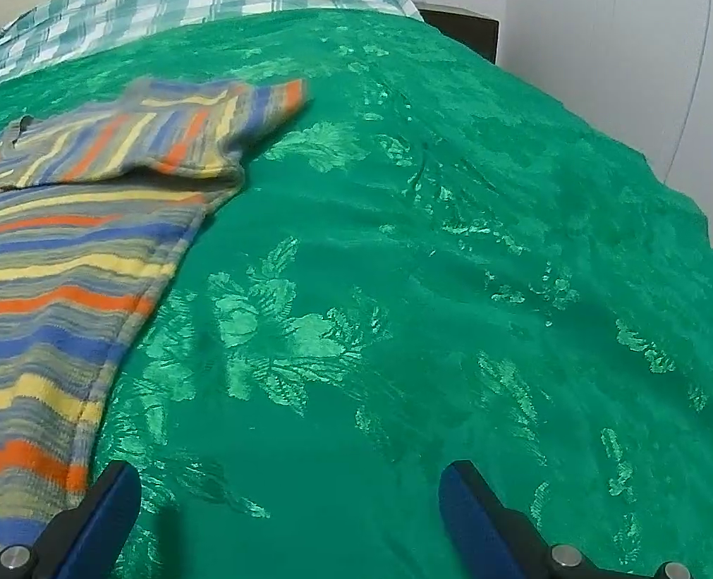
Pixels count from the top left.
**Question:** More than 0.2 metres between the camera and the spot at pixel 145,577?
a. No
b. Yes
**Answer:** a. No

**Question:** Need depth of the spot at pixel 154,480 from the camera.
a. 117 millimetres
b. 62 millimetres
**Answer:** a. 117 millimetres

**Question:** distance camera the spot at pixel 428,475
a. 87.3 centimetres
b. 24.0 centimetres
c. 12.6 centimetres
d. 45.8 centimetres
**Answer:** c. 12.6 centimetres

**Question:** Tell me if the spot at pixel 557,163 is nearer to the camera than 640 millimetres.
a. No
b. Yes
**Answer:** b. Yes

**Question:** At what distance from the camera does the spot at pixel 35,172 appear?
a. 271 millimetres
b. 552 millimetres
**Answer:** a. 271 millimetres

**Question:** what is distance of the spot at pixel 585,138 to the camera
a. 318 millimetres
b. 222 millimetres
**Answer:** a. 318 millimetres

